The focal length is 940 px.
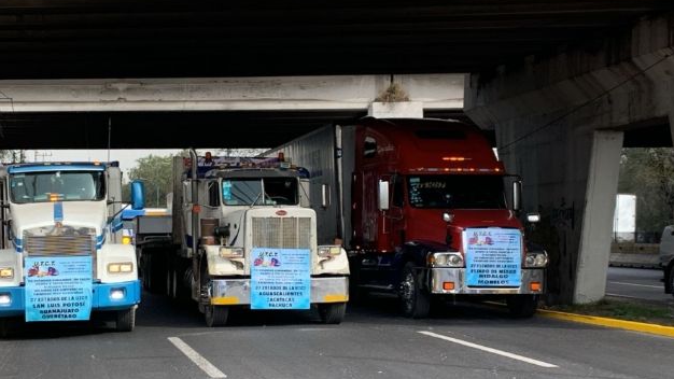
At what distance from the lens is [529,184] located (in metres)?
23.6

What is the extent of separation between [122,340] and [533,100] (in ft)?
40.7

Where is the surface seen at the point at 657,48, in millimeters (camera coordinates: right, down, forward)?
(5736, -2516, 17196)

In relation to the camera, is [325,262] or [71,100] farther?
[71,100]

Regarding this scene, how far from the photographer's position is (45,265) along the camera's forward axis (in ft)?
46.9

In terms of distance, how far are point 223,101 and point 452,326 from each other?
1689 centimetres

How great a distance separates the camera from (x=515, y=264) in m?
17.4

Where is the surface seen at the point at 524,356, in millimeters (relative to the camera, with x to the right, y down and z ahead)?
(2392, 2134, 12077)

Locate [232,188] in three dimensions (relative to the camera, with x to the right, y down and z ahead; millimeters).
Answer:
(-1964, -10, 17581)

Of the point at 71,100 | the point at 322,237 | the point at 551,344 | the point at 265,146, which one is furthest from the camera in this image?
the point at 265,146

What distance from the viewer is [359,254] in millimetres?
20275

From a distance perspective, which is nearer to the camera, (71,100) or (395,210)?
(395,210)

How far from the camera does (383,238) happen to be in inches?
748

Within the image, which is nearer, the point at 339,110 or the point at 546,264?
the point at 546,264

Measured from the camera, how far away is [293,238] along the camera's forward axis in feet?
53.8

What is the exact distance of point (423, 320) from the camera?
1778 centimetres

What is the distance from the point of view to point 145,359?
11966 mm

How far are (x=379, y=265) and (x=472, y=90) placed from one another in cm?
853

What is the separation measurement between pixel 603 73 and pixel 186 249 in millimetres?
9244

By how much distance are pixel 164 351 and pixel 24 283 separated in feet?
9.52

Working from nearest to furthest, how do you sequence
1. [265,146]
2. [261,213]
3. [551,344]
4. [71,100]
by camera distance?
[551,344] → [261,213] → [71,100] → [265,146]

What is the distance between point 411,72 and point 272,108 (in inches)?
342

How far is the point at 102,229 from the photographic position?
1512 centimetres
